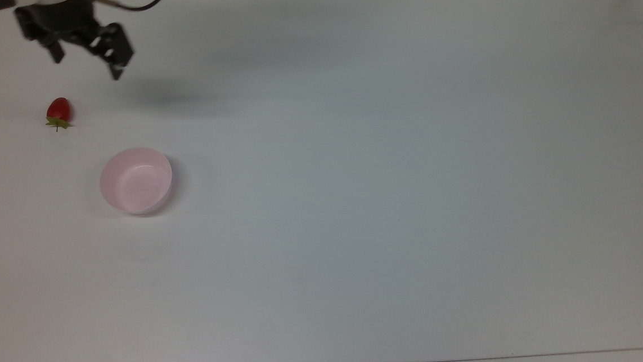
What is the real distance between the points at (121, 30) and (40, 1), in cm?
10.9
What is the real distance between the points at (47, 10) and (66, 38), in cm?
8.7
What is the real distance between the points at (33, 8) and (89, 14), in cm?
6.3
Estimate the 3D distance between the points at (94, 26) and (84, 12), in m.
0.03
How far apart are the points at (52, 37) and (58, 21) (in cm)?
7.5
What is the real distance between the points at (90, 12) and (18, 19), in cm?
11.1
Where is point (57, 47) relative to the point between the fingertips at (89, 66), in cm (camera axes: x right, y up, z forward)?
-3.8, 2.4, -2.0
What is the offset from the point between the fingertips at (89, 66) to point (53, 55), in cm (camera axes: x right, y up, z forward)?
-4.3, 1.1, -2.2
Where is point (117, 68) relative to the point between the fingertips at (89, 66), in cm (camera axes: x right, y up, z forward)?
5.2, -0.9, -2.6
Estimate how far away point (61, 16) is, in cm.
60.6
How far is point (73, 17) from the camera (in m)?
0.62
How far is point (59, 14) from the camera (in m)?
0.60
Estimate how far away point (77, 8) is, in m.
0.61
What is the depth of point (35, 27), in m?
0.70
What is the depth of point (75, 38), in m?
0.66
